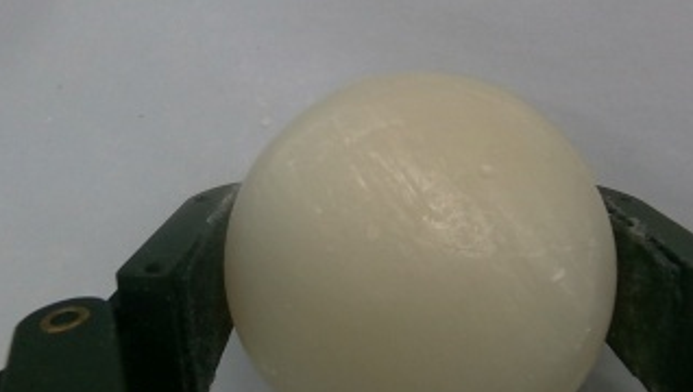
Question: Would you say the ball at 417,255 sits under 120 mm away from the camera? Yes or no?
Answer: yes

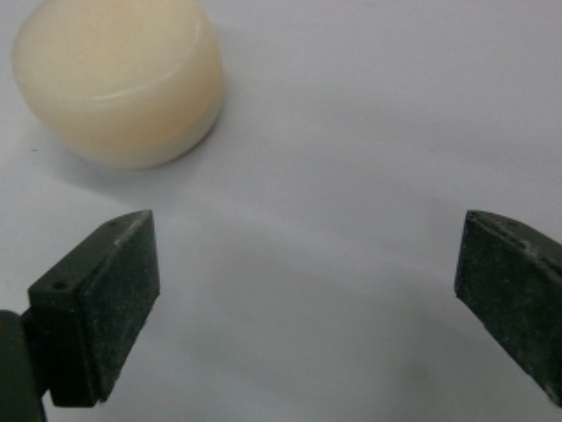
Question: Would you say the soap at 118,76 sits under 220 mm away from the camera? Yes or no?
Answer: yes

